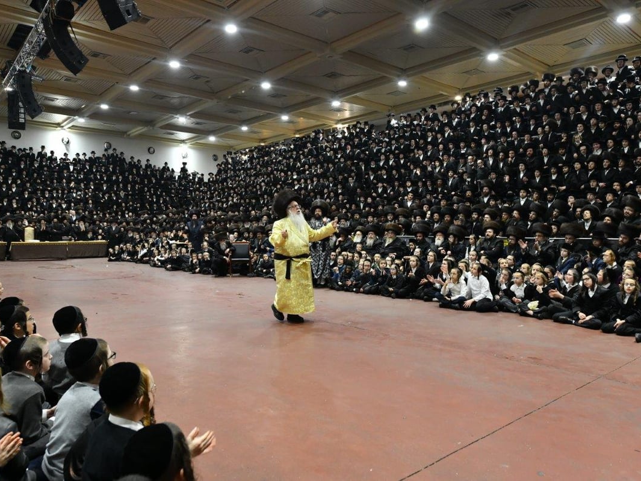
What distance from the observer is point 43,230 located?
18.7 m

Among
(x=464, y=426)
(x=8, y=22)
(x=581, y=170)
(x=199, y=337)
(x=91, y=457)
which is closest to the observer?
(x=91, y=457)

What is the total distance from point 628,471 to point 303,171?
1806 cm

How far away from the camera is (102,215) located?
23.5 meters

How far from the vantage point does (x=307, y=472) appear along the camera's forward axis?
97.6 inches

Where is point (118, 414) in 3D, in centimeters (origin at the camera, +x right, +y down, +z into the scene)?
(-73, 63, 170)

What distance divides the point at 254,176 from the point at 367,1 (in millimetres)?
12403

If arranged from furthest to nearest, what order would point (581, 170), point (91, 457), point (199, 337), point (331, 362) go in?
point (581, 170)
point (199, 337)
point (331, 362)
point (91, 457)

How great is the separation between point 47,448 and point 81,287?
8924 millimetres

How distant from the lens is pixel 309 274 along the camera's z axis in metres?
6.55

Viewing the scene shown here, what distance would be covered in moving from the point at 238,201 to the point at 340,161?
229 inches

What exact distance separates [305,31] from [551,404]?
12951 mm

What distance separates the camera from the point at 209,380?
396cm

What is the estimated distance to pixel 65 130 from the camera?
84.0ft

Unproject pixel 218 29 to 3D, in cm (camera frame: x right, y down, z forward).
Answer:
(-288, -597, 1340)

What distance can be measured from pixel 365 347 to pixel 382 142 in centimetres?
1286

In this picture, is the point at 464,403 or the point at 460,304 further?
the point at 460,304

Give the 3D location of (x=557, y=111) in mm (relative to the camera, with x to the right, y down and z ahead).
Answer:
(5880, -3218, 11793)

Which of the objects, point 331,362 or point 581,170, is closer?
point 331,362

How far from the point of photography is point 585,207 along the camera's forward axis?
28.1 ft

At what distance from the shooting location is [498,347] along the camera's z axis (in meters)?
5.12

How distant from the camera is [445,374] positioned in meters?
4.14

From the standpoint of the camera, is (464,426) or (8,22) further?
(8,22)
